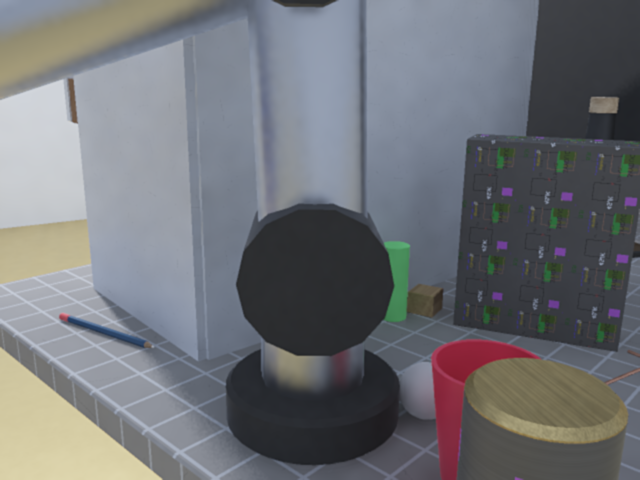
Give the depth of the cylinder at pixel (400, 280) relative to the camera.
633 mm
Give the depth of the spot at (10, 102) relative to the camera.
3649 mm
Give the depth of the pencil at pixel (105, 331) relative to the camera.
602 mm
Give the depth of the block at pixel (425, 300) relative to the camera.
656 mm
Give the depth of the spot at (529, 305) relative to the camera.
602 mm
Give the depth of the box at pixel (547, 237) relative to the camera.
579 mm
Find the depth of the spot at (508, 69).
771 mm
